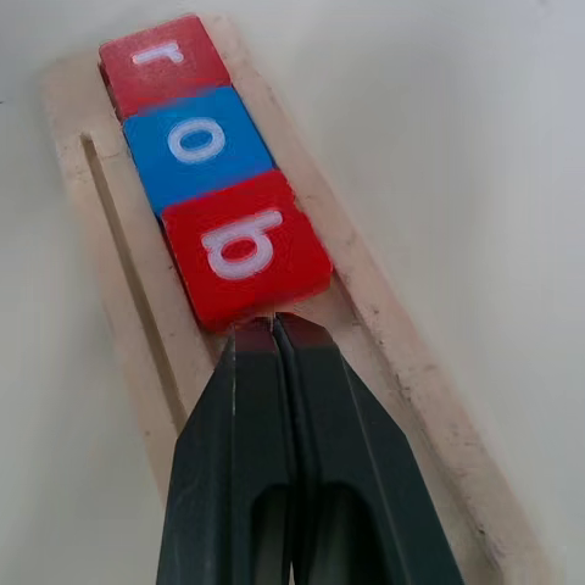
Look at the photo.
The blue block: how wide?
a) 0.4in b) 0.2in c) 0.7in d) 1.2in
d
